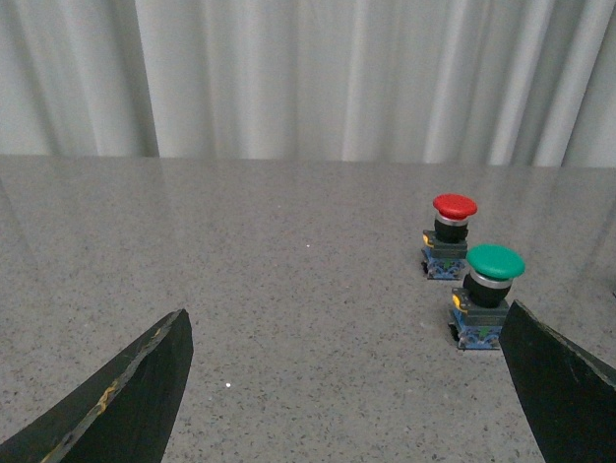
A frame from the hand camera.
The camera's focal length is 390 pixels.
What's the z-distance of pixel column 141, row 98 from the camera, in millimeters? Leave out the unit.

655

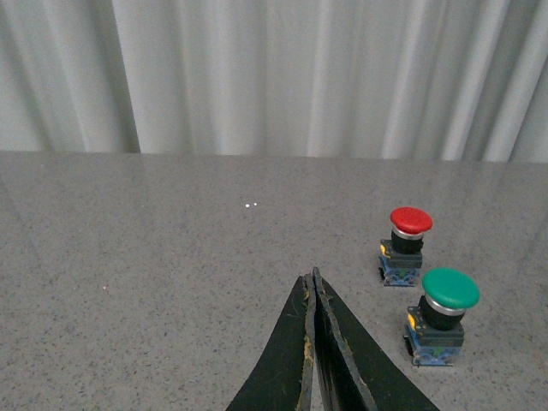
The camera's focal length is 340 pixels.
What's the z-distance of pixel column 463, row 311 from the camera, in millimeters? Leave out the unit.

234

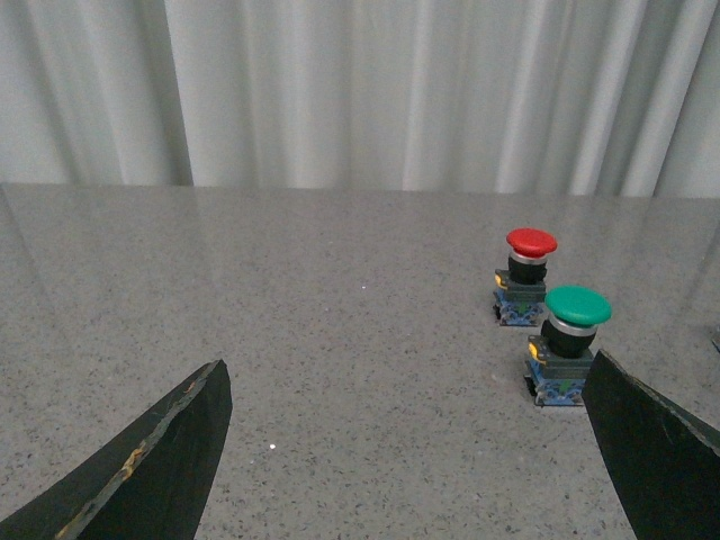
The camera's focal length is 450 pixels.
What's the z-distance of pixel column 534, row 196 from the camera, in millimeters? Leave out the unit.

677

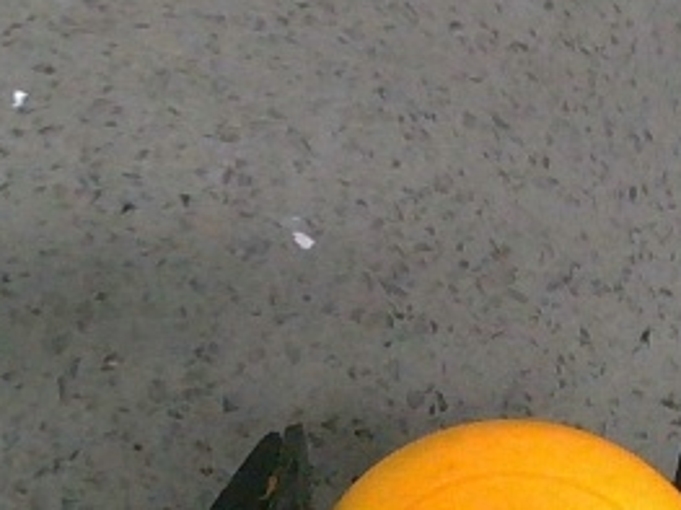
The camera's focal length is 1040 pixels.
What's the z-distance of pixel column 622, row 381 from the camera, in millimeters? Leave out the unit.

193

